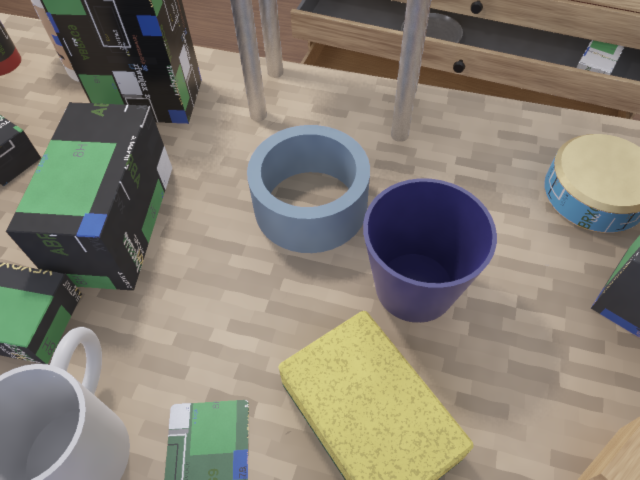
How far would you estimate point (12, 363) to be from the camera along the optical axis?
40.1 cm

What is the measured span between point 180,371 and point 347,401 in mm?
128

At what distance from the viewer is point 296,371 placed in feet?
1.169

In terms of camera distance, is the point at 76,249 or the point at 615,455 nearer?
the point at 615,455

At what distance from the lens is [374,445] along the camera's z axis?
33.0cm

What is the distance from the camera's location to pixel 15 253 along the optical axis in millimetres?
454

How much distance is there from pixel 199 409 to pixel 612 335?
30.3 cm

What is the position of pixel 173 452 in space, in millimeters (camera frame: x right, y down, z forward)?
(-97, 141, 363)

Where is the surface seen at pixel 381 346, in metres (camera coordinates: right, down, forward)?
(0.041, 0.071, 0.365)

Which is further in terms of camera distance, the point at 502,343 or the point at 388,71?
the point at 388,71

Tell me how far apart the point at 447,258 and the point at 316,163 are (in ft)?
0.474

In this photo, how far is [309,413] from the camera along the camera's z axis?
0.343 m

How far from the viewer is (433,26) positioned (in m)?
1.383

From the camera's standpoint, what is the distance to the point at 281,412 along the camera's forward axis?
0.377 meters

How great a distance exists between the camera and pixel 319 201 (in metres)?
0.477

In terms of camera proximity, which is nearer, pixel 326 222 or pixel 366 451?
pixel 366 451

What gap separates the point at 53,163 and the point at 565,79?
1.127 meters

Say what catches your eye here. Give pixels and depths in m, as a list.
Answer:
- cup [426,246]: 0.431 m
- mug [53,420]: 0.373 m
